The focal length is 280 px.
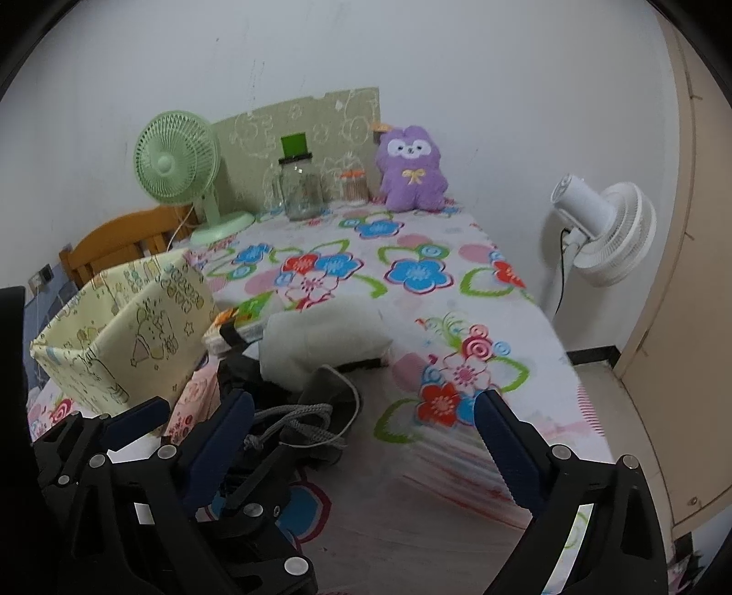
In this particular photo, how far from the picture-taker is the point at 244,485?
0.272 feet

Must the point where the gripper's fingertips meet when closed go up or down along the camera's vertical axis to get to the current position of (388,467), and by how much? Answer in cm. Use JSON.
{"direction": "down", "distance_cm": 5.8}

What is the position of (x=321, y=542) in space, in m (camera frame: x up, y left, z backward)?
(-0.128, 0.023, -0.118)

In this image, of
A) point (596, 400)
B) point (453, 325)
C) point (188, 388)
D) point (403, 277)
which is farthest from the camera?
point (596, 400)

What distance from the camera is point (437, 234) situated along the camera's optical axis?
0.43 meters

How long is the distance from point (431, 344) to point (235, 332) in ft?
0.56

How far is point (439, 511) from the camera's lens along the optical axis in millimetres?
127

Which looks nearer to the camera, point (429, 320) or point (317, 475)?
point (317, 475)

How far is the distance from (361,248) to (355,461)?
315 mm

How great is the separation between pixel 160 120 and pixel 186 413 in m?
0.57

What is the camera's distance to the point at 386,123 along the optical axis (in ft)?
1.82

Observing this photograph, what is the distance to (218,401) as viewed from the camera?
0.650 feet

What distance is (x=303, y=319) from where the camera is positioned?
0.20m

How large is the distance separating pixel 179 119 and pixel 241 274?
0.37m

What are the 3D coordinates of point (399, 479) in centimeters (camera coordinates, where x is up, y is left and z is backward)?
(-9.9, -2.2, -14.8)

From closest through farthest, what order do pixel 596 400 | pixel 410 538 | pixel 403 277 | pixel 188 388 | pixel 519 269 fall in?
pixel 410 538, pixel 188 388, pixel 403 277, pixel 519 269, pixel 596 400

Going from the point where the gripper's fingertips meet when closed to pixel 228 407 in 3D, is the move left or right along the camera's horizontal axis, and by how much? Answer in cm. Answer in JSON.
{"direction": "left", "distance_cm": 5.3}

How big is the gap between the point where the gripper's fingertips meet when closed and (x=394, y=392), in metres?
0.08

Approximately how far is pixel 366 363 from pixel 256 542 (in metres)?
0.17

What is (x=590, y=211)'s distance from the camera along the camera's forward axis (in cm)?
45.0

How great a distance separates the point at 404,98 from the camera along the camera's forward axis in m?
0.51

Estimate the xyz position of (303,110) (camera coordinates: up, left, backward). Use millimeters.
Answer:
(492, 145, -541)

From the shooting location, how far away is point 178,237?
71.3cm

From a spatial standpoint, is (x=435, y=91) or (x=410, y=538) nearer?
(x=410, y=538)

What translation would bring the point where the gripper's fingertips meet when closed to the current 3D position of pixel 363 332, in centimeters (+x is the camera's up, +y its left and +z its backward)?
(2.4, 0.1, -5.3)

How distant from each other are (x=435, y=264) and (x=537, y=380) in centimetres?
20.4

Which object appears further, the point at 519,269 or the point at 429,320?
the point at 519,269
